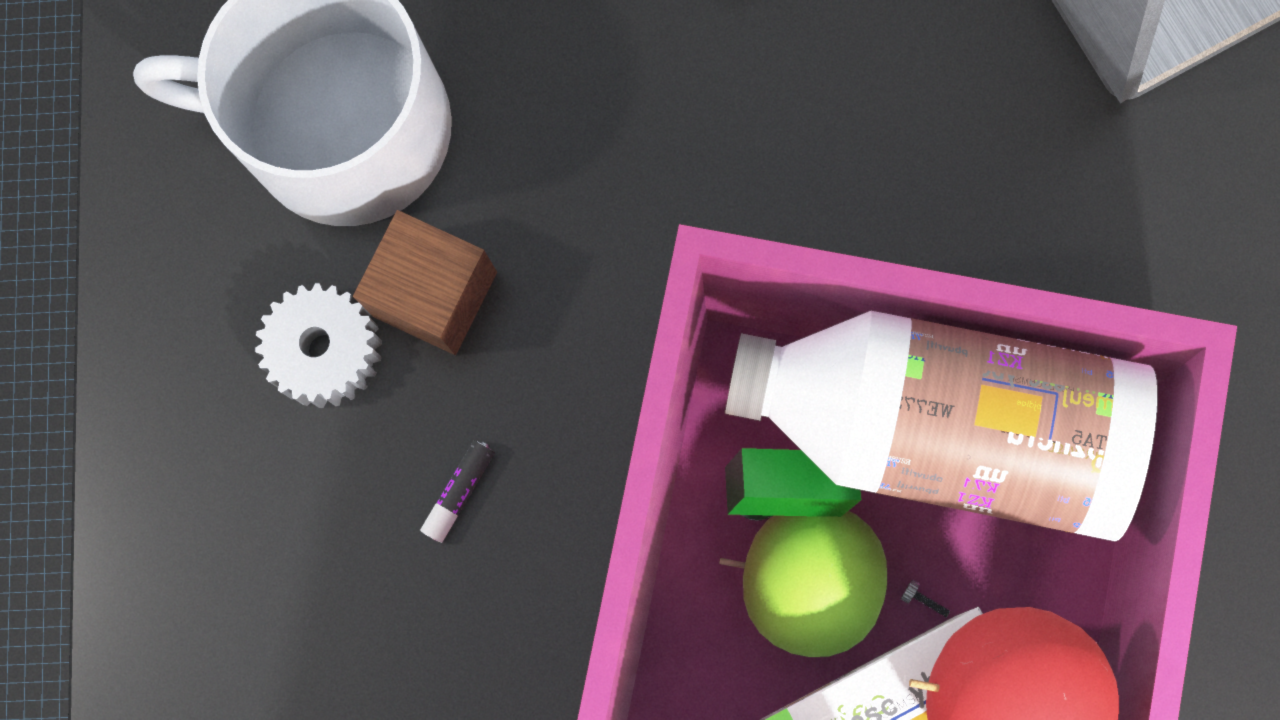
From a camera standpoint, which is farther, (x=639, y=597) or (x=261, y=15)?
(x=261, y=15)

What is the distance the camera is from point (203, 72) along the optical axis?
0.732 metres

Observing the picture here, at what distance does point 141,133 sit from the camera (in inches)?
31.86

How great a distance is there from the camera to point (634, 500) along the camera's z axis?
2.120ft

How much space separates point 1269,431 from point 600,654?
0.307 m

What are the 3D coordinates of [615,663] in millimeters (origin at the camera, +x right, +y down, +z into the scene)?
(-9, 105, 636)

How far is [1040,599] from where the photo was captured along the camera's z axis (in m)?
0.746

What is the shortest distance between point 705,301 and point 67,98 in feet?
3.925

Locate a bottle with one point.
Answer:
(960, 418)

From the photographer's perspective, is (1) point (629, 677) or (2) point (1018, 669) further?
(1) point (629, 677)

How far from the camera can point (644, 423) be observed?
651 millimetres

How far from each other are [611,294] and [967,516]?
0.577ft

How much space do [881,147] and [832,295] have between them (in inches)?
5.06

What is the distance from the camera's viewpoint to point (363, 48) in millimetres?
806

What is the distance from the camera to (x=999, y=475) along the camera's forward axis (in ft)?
2.094

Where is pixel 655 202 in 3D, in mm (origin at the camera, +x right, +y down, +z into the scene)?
(7, -68, 789)

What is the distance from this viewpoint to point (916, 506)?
75.6 cm

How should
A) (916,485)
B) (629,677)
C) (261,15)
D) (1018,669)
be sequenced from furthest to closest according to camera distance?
(261,15) → (629,677) → (916,485) → (1018,669)

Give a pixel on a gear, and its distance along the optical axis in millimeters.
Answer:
[297,338], 769 millimeters
